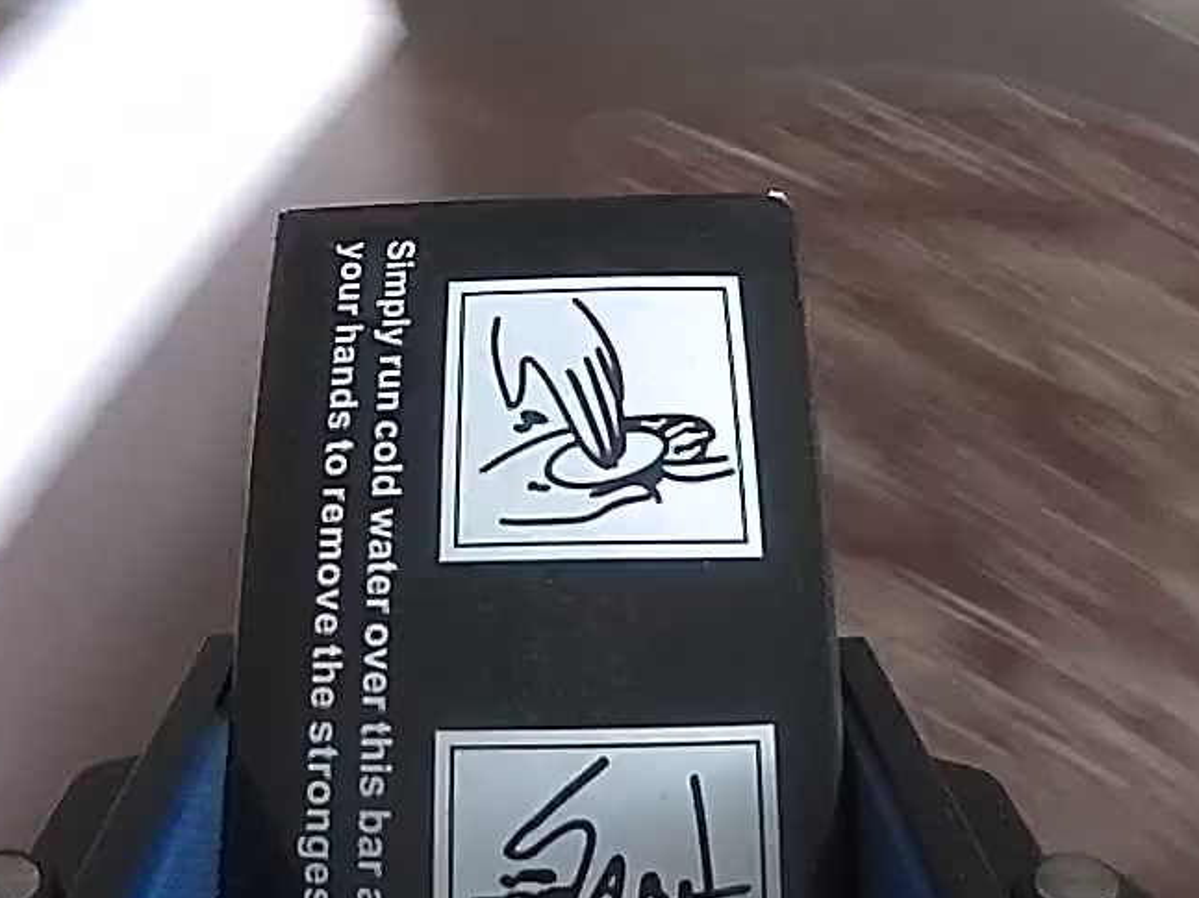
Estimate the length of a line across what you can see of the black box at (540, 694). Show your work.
Real span ≈ 5.5 cm
Opposite edges: (232, 694), (834, 694)
Apparent span = 834 - 232 = 602 px
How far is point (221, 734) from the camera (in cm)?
9.7
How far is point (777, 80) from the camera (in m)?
0.39
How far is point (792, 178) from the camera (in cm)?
36.1
